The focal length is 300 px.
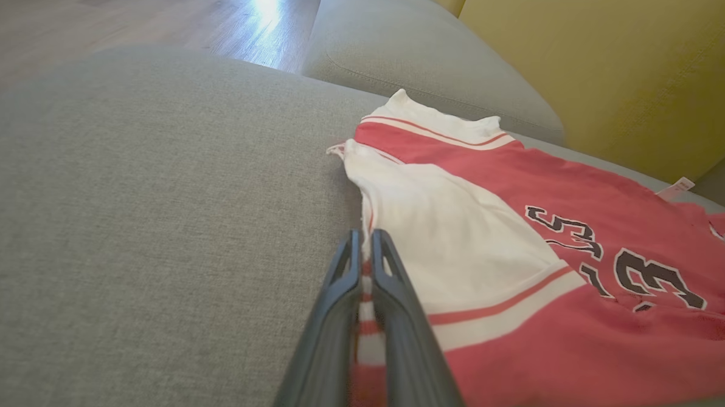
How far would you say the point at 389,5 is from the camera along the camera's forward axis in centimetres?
86.0

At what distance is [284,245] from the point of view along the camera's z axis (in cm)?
16.2

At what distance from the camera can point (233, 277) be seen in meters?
0.142

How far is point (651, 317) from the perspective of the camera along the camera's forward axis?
17.4 centimetres

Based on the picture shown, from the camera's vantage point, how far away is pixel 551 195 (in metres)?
0.260

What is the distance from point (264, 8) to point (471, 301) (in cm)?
213.7

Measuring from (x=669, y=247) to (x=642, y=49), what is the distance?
20.48 inches

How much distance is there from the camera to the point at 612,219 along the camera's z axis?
0.258 metres

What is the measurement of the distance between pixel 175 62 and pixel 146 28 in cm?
122.7

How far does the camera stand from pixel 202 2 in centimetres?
156.3

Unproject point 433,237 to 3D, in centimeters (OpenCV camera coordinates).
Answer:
(3.6, 1.8, 15.2)

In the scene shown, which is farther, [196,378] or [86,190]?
[86,190]

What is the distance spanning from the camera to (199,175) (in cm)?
18.3

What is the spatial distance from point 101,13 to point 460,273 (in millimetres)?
1700

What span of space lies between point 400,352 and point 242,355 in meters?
0.086

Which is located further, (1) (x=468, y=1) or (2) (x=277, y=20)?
(2) (x=277, y=20)

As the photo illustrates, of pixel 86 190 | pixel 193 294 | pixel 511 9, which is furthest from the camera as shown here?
pixel 511 9

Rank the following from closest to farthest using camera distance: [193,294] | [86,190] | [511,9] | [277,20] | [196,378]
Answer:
1. [196,378]
2. [193,294]
3. [86,190]
4. [511,9]
5. [277,20]

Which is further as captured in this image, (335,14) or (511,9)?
(511,9)

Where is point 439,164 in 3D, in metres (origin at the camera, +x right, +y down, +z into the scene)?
(0.063, -0.032, 0.246)

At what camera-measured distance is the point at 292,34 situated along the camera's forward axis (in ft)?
5.192

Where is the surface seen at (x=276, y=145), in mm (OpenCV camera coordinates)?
(-64, -43, 223)

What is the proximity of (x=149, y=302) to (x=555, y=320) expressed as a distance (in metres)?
0.195
